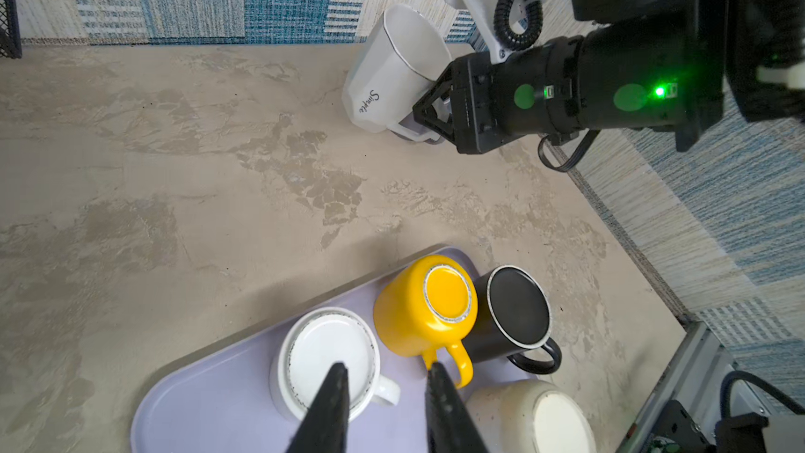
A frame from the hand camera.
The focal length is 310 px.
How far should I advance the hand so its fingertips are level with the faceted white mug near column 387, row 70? Approximately 0.250 meters.
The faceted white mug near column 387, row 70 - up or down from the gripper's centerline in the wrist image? Up, as the camera sees it.
